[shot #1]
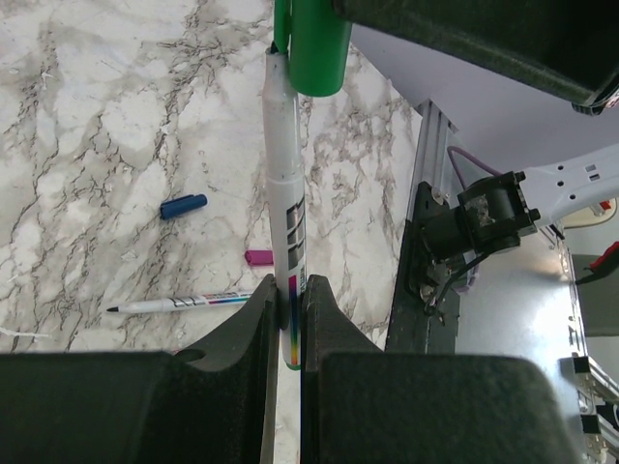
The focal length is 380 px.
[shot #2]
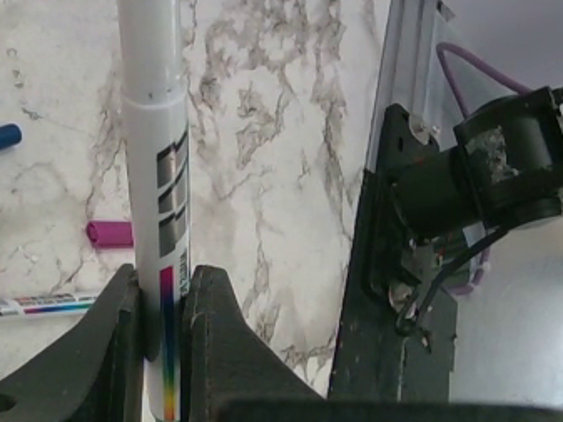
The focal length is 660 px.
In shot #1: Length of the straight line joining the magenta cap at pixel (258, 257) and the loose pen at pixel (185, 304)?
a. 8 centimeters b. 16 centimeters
a. 8 centimeters
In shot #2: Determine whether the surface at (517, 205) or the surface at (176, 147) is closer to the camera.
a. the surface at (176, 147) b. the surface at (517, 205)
a. the surface at (176, 147)
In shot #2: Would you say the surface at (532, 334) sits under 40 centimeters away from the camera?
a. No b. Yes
a. No
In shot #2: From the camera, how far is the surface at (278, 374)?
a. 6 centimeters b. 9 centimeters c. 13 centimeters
b. 9 centimeters
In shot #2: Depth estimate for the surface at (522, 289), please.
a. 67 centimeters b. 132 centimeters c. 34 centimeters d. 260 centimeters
a. 67 centimeters
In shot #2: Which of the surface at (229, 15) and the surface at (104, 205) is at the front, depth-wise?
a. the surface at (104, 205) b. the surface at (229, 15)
a. the surface at (104, 205)
